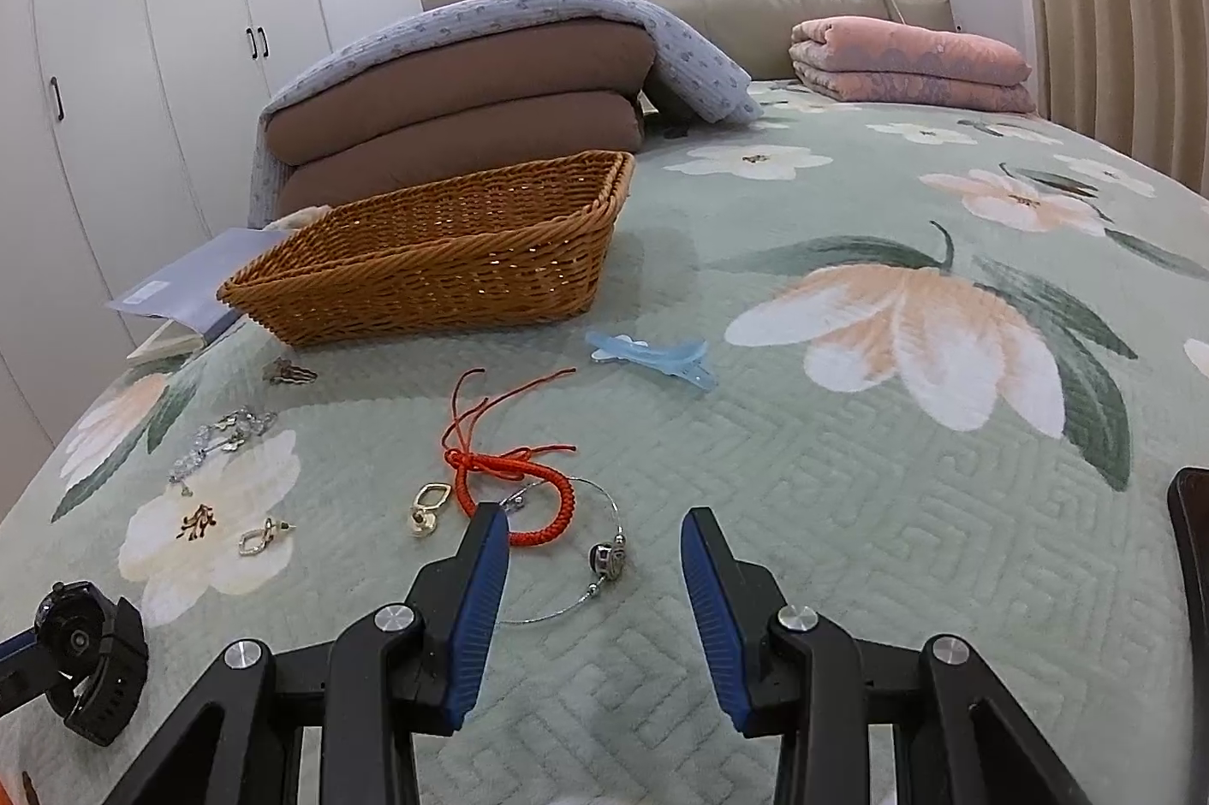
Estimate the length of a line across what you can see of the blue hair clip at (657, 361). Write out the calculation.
True size ≈ 5.5 cm
Endpoints: (591, 356), (703, 366)
Size in the image = √((703 - 591)² + (366 - 356)²) = 112 px
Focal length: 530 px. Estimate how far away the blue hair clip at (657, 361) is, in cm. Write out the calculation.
Depth = focal length · true size / size in the image = 530 · 5.5 / 112 = 26.0 cm
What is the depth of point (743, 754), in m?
0.102
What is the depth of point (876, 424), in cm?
18.3
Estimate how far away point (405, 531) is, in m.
0.183
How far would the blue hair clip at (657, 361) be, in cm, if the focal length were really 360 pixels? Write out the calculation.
Depth = focal length · true size / size in the image = 360 · 5.5 / 112 = 17.7 cm
